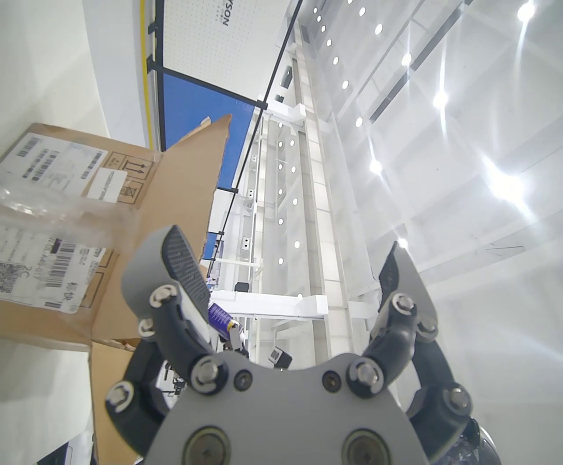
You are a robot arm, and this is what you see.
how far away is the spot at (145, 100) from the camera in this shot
Approximately 1.96 metres
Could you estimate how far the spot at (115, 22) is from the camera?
Approximately 1.15 metres
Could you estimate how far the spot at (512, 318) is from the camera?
Approximately 2.49 metres
